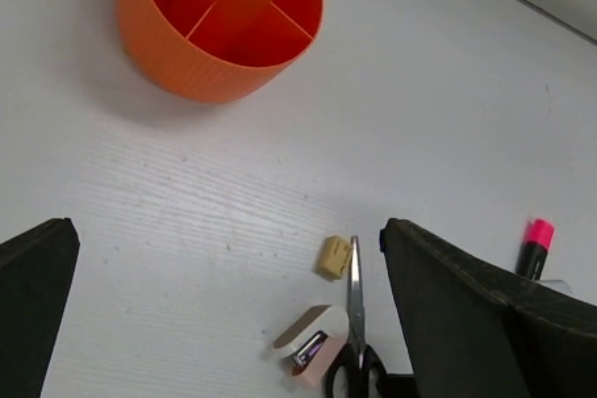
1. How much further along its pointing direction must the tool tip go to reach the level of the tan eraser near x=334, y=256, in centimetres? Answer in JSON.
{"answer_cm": 14.3}
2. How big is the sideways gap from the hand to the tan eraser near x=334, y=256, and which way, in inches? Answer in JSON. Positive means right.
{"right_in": 3.2}
